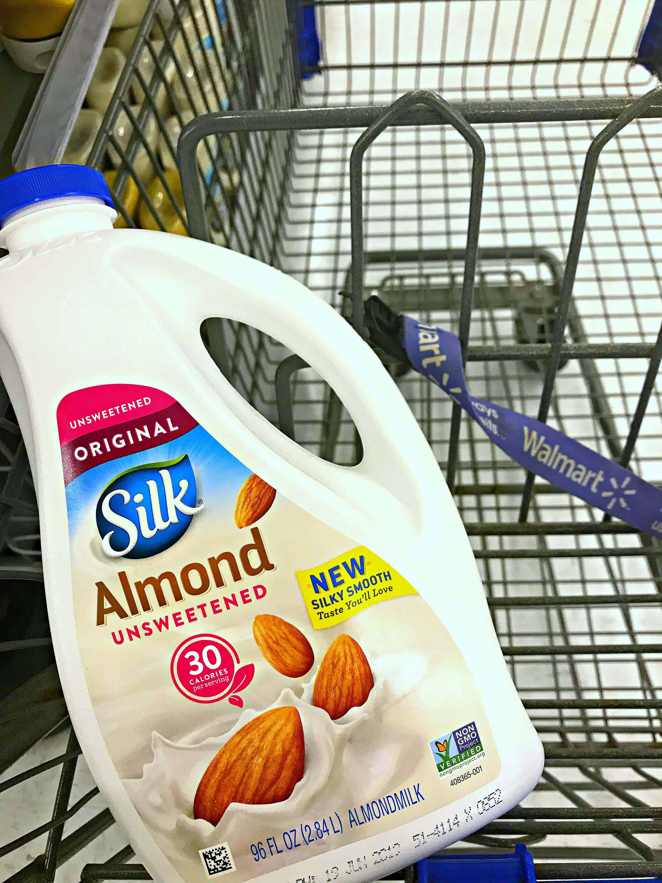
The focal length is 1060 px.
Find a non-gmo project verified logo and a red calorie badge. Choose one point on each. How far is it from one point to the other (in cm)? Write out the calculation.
Non-gmo project verified logo: pixel (456, 747), depth ≈ 40.4 cm
Red calorie badge: pixel (209, 670), depth ≈ 40.1 cm
Offset across the image ≈ 9.8 cm
Depth offset = 40.4 − 40.1 = 0.3 cm
Total distance = √(offset across the image² + depth offset²) = √(9.8² + 0.3²) = 9.8 cm
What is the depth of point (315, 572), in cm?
40.7
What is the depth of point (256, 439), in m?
0.408
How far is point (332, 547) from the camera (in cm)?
40.9
